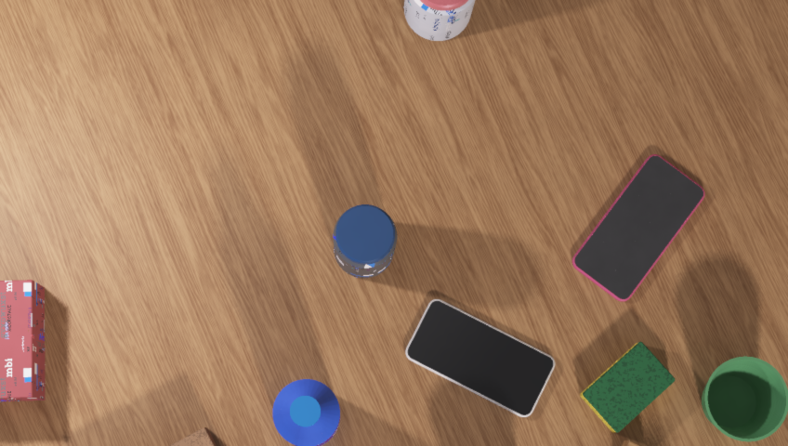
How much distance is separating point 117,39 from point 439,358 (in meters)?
0.500

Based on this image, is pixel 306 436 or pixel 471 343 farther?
pixel 471 343

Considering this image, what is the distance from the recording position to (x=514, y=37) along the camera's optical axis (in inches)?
70.64

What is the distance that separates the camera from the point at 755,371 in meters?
1.702

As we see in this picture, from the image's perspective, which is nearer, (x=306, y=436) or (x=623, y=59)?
(x=306, y=436)

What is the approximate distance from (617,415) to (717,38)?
0.441 meters

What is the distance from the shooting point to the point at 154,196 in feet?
5.755

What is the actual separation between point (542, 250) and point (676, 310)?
0.528 ft

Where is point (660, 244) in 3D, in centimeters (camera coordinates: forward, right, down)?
(175.6, 29.1, 2.4)

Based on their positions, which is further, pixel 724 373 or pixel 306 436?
pixel 724 373

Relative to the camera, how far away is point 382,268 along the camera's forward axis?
1.701 meters

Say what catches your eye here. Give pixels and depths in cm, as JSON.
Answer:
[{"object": "phone", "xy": [638, 228], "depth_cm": 175.8}, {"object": "bottle", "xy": [307, 413], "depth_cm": 155.8}]

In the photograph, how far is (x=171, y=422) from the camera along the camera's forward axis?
67.64 inches

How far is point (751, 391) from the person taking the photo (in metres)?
1.739

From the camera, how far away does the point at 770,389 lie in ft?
5.576

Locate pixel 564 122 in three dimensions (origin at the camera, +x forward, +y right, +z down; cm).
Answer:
(178.1, 18.9, -11.2)

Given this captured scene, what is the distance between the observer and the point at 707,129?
1.785 meters

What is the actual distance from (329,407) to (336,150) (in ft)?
1.036
